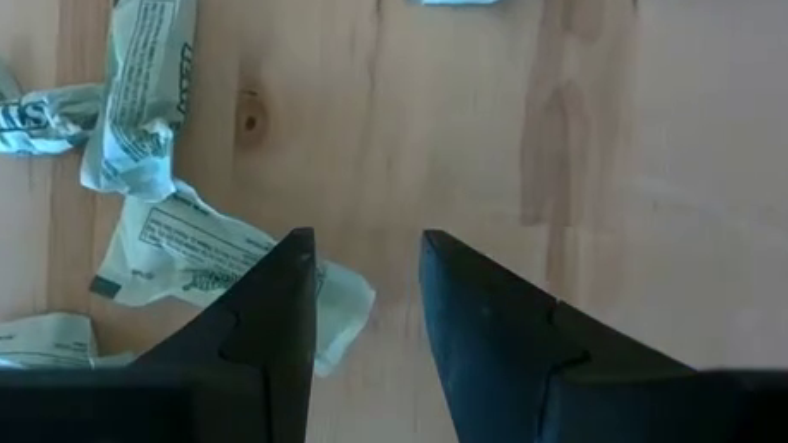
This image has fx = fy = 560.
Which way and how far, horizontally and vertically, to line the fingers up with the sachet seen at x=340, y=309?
0.5 cm left, 1.9 cm down
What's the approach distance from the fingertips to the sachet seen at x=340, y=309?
0.8 cm
